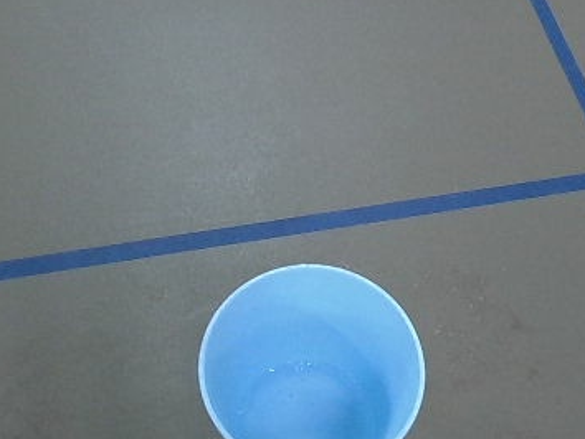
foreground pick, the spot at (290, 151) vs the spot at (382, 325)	the spot at (382, 325)
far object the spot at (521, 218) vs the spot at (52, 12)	the spot at (52, 12)
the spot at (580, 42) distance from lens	18 in
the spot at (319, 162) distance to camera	16 in
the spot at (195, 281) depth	14 in
